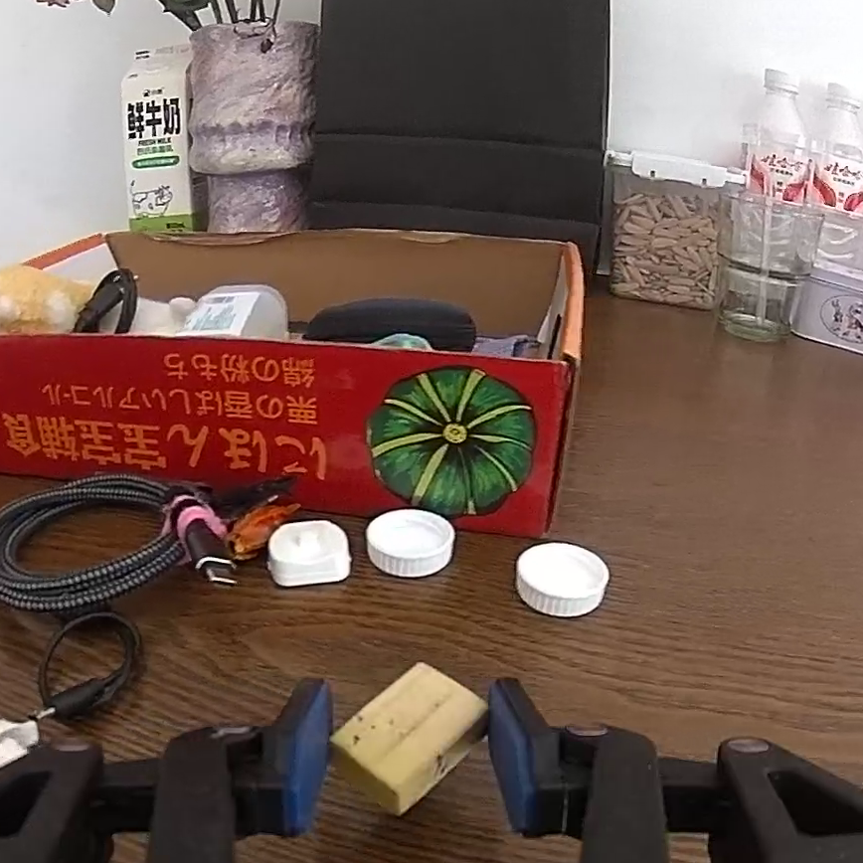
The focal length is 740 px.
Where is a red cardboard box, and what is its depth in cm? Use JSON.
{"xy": [211, 431], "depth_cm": 27.8}
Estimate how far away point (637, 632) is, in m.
0.234
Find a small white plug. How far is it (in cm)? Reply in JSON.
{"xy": [309, 554], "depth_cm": 25.2}
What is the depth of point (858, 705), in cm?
20.1
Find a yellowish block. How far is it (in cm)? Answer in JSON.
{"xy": [409, 738], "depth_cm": 14.1}
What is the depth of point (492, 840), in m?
0.168
